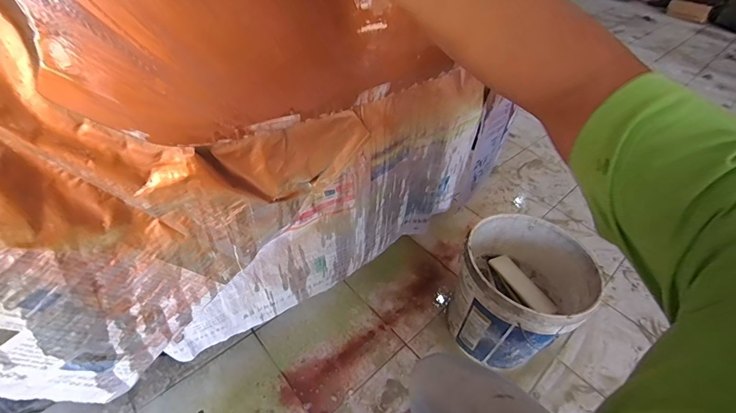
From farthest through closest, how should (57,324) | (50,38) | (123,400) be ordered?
(123,400)
(57,324)
(50,38)

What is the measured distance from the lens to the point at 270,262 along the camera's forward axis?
561mm

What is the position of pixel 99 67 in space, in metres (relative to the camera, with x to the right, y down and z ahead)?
(-0.199, -0.104, 0.259)

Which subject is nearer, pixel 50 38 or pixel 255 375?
pixel 50 38

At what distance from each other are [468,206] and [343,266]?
928mm

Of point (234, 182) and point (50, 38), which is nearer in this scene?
point (50, 38)

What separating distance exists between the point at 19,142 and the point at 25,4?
108 mm

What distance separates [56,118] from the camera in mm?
282

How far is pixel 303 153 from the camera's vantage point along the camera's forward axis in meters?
0.473

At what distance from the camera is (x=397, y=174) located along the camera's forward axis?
2.227ft

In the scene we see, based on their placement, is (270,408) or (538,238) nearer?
(270,408)

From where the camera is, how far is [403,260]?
1.196 metres

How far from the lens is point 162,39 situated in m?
0.274

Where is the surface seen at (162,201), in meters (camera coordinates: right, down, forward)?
(-0.218, -0.005, 0.371)

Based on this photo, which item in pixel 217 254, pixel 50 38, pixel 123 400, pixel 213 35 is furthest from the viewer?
pixel 123 400

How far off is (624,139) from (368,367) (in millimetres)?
858

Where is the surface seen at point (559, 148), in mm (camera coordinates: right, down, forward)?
(166, -51, 302)

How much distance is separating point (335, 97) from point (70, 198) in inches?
10.76

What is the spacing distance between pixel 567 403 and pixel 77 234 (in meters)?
1.113

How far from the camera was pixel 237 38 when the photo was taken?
0.990 ft

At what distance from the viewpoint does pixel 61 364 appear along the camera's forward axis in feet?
1.274

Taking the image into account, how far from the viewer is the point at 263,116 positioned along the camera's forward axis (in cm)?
35.6

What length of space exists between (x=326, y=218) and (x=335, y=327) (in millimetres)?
534
